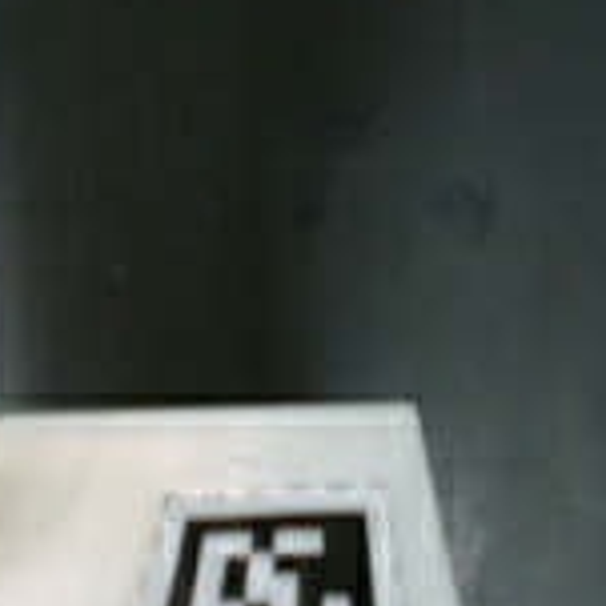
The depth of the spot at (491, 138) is 128 millimeters.
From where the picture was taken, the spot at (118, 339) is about 139 millimeters away.
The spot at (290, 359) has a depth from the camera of 138 millimeters.
